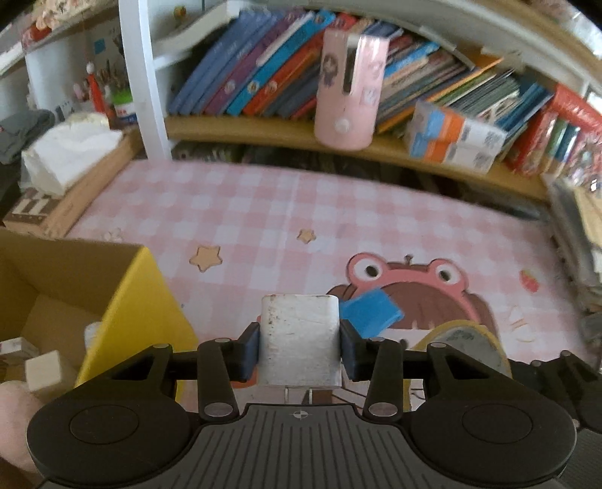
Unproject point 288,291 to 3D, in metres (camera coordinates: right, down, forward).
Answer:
(-0.013, 0.030, 0.263)

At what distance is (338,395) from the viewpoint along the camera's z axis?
0.198 m

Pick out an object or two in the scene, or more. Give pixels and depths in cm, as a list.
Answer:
- white plug adapter (300, 339): 12.9 cm
- pink cylinder (348, 90): 29.4 cm
- wooden shelf (395, 151): 38.0 cm
- tissue box (72, 162): 22.2 cm
- orange-blue carton (455, 137): 33.2 cm
- yellow cardboard box (143, 301): 13.4 cm

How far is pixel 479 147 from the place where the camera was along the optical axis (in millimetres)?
338

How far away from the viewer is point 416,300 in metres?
0.263

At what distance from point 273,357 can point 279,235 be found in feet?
0.646

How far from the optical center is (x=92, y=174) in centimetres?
32.1

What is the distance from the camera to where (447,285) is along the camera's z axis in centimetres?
27.7

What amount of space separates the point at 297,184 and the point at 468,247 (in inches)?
9.56

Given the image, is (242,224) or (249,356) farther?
(242,224)

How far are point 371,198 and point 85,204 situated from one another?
41.8 centimetres

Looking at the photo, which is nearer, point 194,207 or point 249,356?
point 249,356

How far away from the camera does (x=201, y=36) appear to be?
287 millimetres

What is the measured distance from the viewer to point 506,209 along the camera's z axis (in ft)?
1.382

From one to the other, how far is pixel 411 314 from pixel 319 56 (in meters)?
0.364

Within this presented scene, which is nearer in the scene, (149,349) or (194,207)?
(149,349)

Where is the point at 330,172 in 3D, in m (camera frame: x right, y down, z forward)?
(0.052, -0.160, 0.497)

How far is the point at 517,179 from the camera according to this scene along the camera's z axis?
38.3cm
